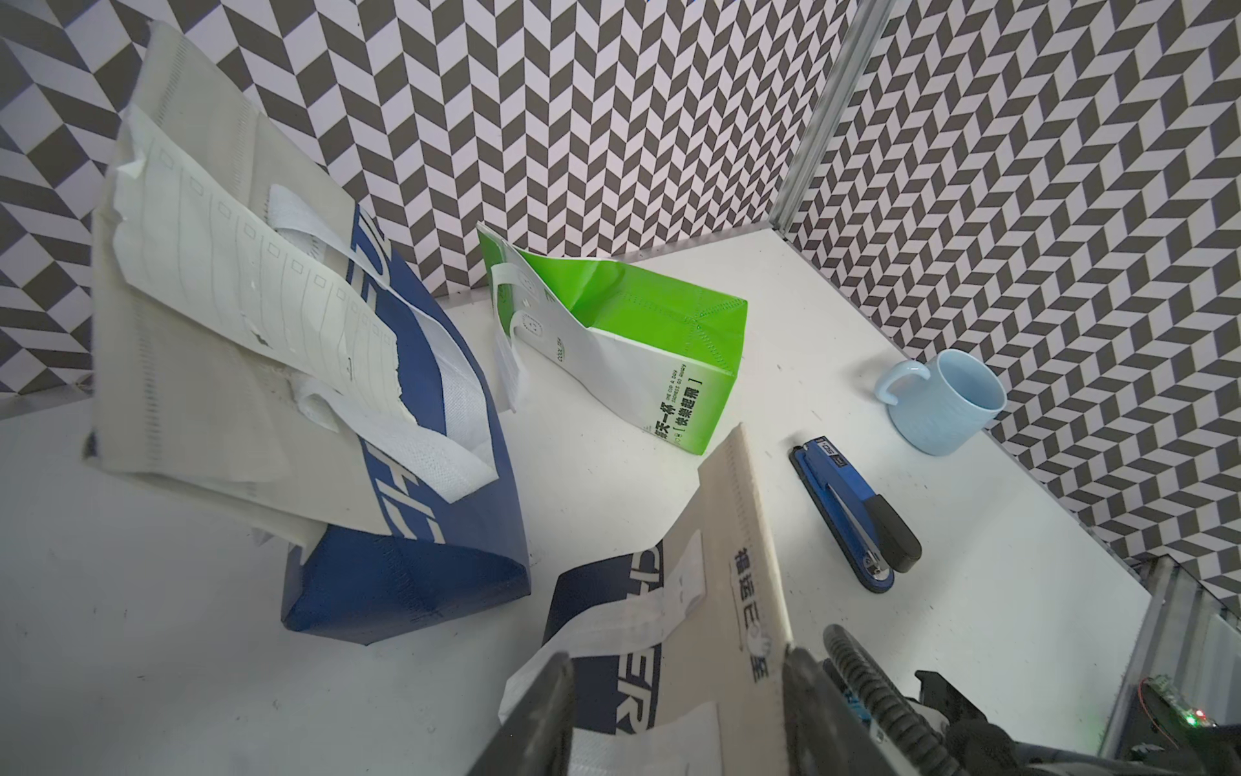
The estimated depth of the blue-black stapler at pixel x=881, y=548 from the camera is 405 millimetres.
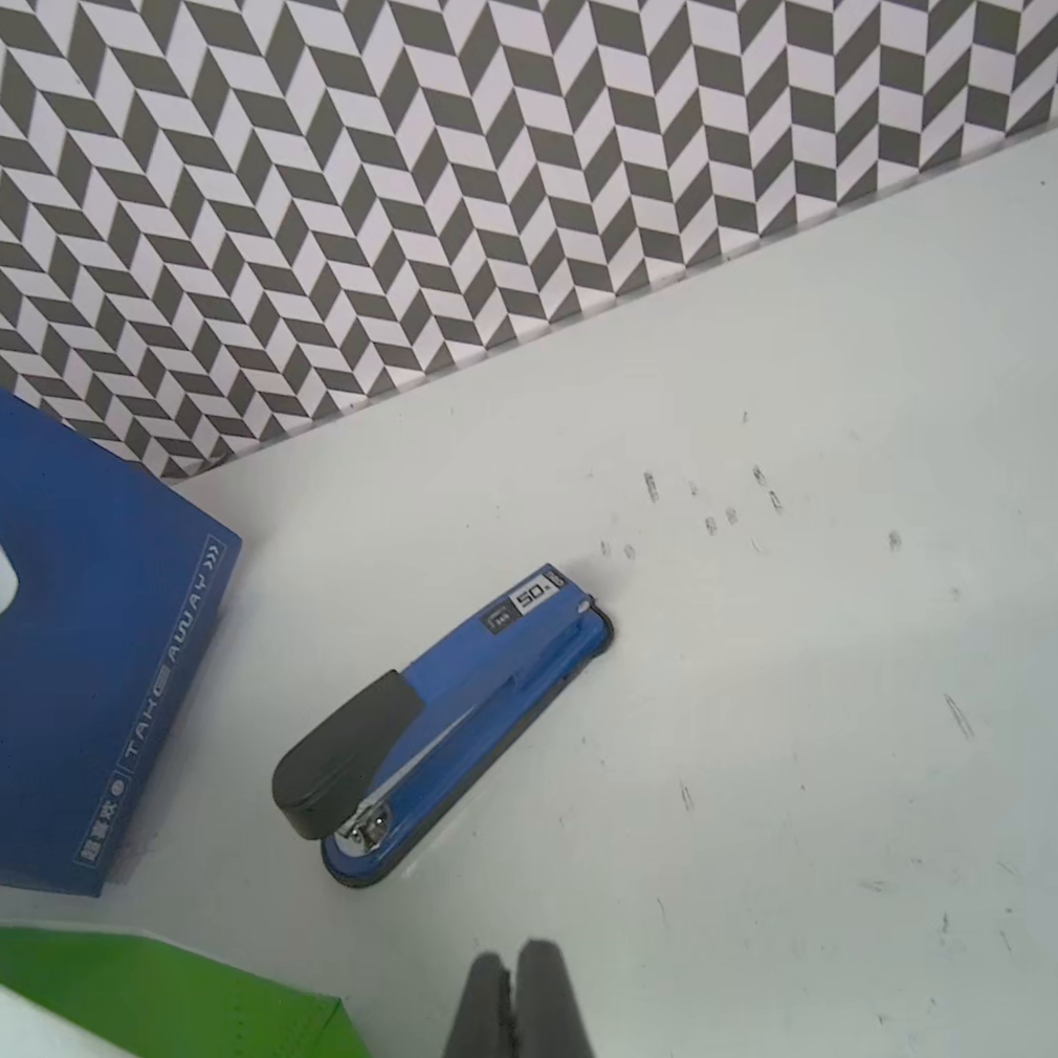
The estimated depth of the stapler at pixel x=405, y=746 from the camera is 262 millimetres.
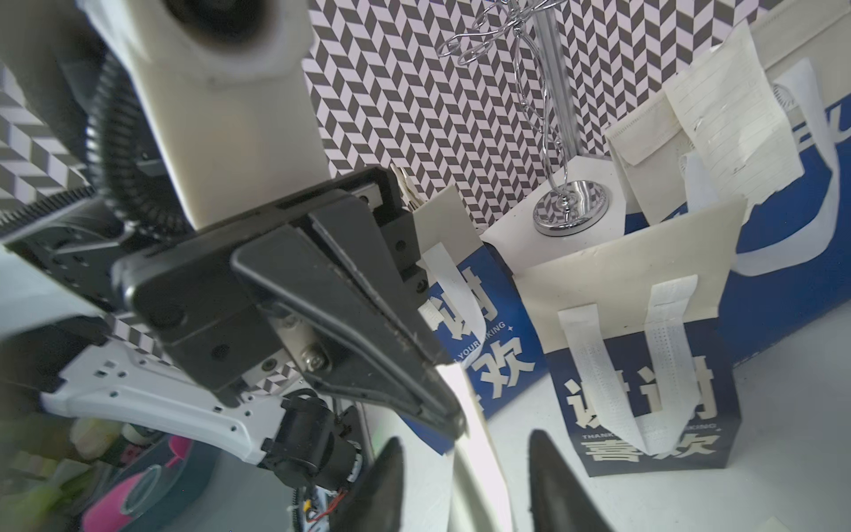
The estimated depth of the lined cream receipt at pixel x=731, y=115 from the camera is 236 millimetres.
